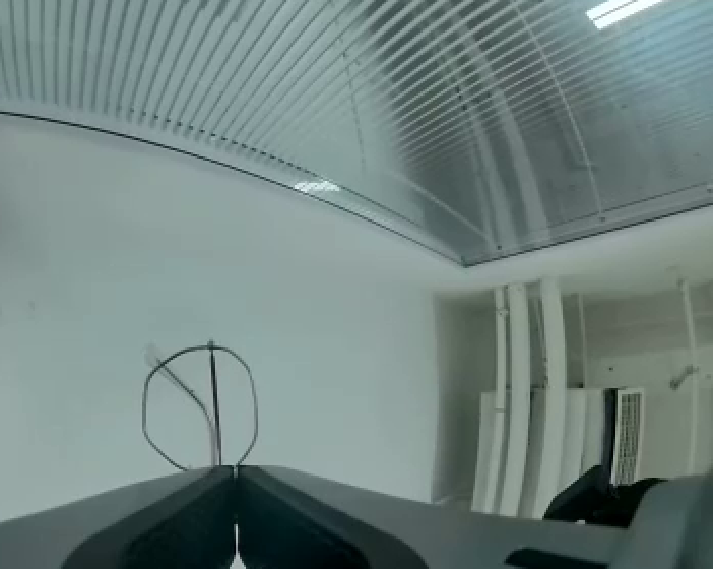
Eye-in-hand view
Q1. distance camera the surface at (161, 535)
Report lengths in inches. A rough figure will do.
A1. It's roughly 2 inches from the lens.

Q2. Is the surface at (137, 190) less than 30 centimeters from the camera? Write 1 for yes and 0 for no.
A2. 0

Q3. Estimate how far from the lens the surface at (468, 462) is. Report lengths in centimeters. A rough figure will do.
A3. Approximately 138 centimeters.

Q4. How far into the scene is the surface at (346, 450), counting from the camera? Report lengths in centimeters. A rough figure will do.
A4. Maybe 89 centimeters.

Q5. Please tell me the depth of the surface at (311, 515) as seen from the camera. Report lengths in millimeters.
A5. Close to 65 millimeters.

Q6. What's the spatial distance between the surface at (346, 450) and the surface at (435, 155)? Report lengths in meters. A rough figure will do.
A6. It's about 0.83 meters.

